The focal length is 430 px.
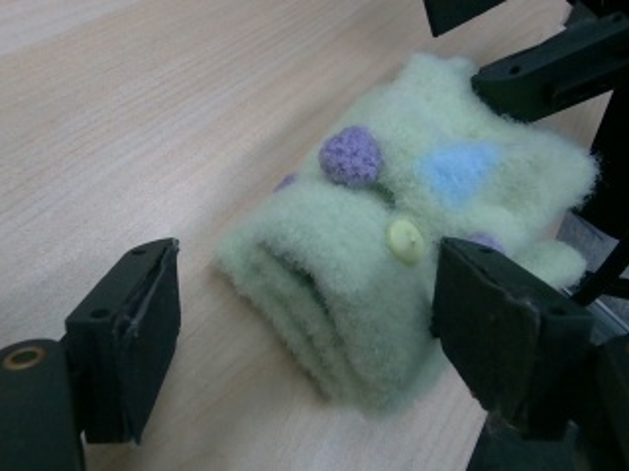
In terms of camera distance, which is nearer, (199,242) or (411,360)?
(411,360)

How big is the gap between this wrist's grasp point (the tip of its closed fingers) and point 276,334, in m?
0.03

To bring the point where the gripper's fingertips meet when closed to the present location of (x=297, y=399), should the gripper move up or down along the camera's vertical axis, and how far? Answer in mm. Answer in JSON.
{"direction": "down", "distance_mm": 39}

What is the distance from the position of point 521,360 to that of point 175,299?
6.7 cm

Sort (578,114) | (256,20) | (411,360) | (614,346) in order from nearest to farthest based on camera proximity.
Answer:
1. (614,346)
2. (411,360)
3. (256,20)
4. (578,114)

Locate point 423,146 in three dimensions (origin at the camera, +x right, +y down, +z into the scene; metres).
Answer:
(0.029, -0.024, 0.116)

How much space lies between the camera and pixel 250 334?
122 millimetres

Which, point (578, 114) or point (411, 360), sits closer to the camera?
point (411, 360)

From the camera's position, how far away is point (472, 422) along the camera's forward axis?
143 mm

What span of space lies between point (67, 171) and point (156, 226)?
1.16 inches

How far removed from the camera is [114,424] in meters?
0.07

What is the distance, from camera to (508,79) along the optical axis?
5.14 inches

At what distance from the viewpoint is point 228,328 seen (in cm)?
11.9

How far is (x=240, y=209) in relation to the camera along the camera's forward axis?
137mm

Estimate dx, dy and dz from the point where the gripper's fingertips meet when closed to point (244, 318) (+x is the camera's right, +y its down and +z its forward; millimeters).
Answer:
(-19, 17, 9)

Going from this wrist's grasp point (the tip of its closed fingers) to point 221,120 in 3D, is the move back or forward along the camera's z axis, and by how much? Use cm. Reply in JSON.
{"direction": "forward", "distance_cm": 3.4}

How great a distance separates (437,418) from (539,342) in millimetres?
84

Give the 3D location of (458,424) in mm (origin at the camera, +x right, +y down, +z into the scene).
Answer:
(46, 61, 140)

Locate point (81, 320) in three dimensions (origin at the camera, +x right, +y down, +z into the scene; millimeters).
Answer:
(-36, 13, 62)

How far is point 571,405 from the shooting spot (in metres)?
0.07

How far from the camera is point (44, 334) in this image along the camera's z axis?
3.86 inches

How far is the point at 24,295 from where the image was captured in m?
0.10

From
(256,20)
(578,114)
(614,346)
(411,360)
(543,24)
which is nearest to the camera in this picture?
(614,346)

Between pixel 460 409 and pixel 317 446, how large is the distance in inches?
2.09

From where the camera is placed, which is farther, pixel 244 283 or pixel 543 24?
pixel 543 24

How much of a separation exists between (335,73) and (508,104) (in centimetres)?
7.5

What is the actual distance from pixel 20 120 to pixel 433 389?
0.15 m
